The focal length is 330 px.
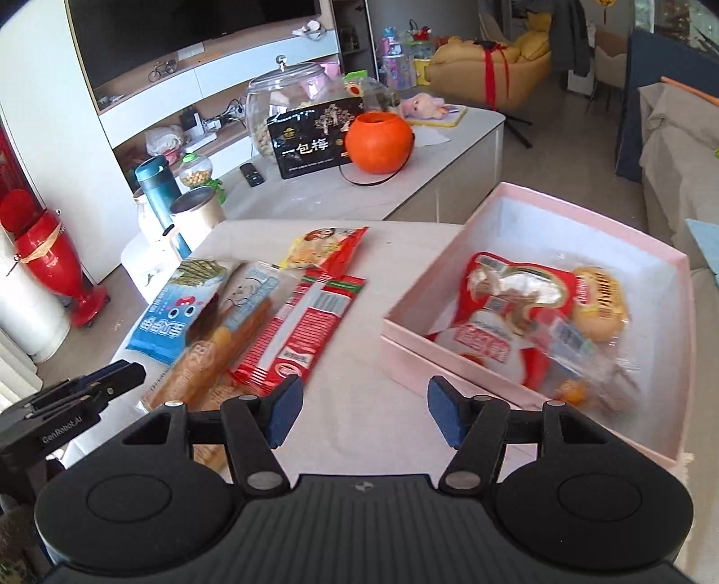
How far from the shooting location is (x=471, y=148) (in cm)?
80.8

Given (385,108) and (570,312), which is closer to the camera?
(570,312)

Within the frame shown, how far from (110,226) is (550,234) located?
183.0cm

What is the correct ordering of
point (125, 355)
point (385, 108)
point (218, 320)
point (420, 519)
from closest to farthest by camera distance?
point (420, 519) → point (218, 320) → point (125, 355) → point (385, 108)

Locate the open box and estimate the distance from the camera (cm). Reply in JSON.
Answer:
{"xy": [579, 210], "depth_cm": 24.5}

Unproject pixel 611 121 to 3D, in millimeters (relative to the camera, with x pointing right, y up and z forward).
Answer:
(2193, 1608, 2027)

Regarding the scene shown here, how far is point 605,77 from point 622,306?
9.950ft

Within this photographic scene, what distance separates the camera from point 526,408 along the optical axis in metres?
0.155

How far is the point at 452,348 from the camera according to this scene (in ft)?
0.736

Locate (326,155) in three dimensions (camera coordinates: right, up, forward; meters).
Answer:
(-0.091, 0.361, 0.761)

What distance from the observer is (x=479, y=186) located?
3.182 ft

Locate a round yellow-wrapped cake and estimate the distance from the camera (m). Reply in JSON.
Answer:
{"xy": [600, 301], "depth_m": 0.212}

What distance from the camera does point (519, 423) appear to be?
0.078 m

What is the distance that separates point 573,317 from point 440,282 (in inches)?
4.26

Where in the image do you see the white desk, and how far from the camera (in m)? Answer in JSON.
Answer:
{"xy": [355, 397], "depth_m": 0.237}

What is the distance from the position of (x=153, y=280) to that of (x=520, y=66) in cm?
184.2

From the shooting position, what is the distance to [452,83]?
1470 mm

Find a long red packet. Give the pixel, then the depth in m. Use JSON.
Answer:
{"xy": [305, 327], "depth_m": 0.275}

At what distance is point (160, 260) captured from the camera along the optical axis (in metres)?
0.630

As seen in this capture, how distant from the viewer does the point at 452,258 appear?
249mm

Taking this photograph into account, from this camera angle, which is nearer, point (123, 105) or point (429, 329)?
point (429, 329)

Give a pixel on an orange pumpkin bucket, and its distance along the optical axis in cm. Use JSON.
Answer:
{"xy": [380, 141], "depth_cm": 63.5}
